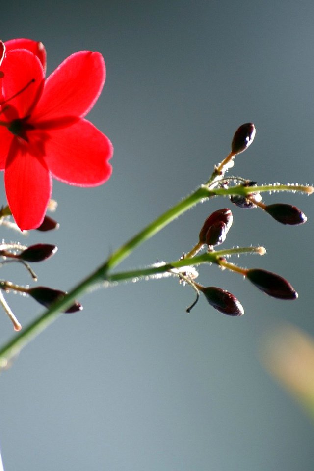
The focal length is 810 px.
the bud cluster at 223,225 distance from lens (inches):
5
real distance the maroon seed pod at 51,298 to the bud cluster at 223,225 (inches):
1
the maroon seed pod at 51,298 depth value (inches):
5
the red petal at 27,186 range from camera (inches):
5
